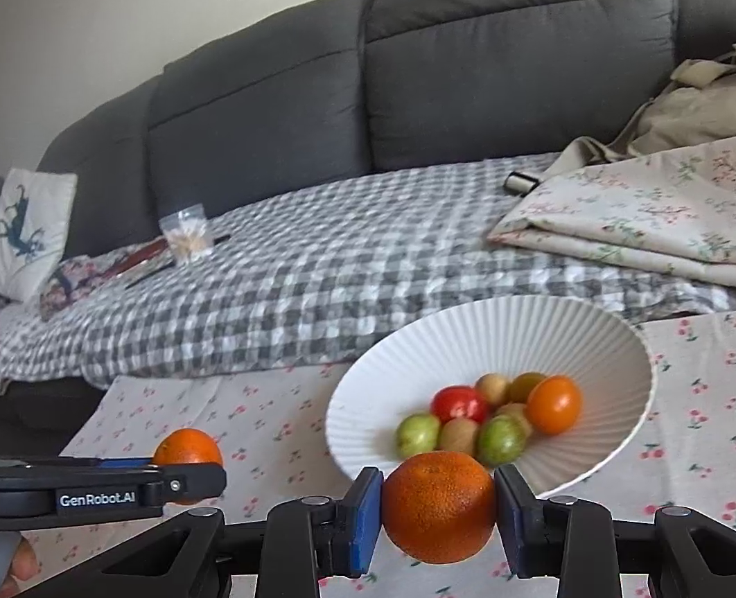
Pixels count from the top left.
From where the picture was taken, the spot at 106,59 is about 1.35 meters away.
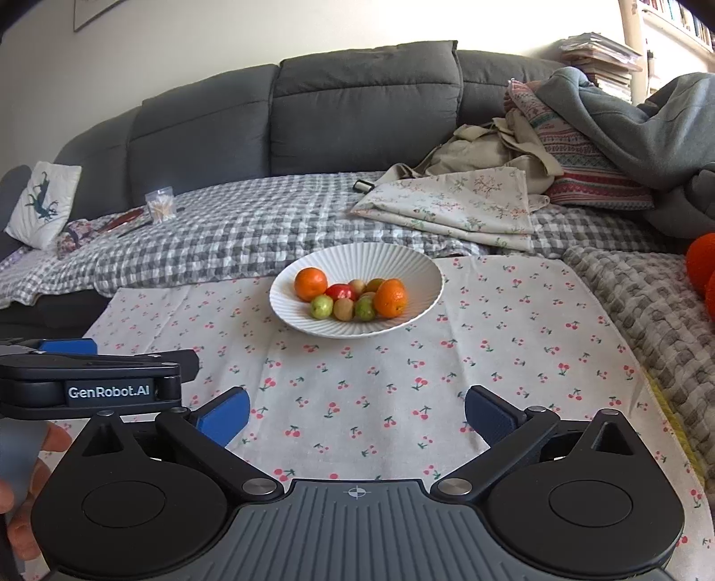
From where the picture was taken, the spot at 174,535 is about 0.04 meters away.
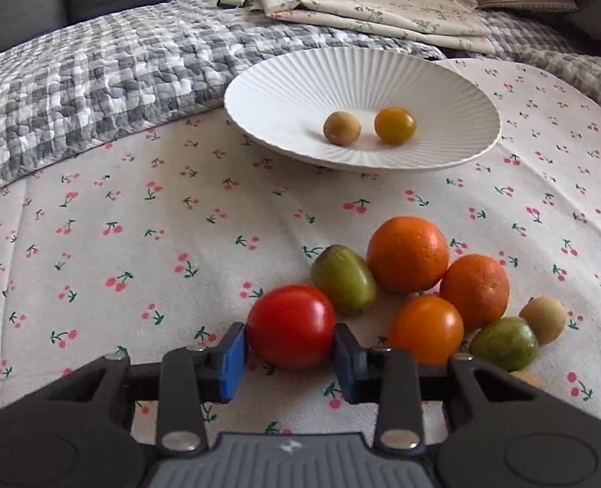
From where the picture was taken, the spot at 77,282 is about 0.20 meters away.
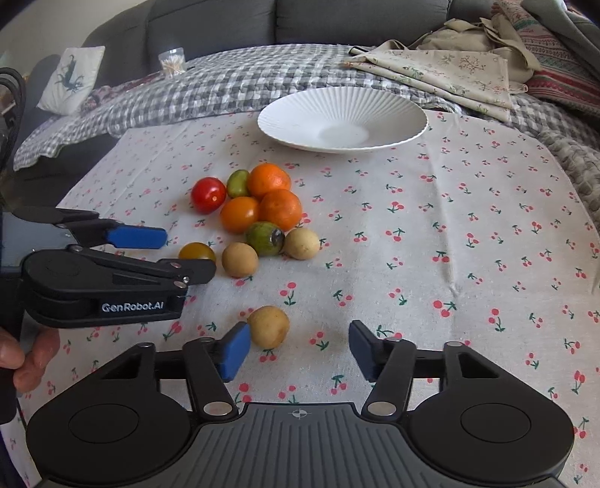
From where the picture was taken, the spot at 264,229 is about 0.22 meters away.
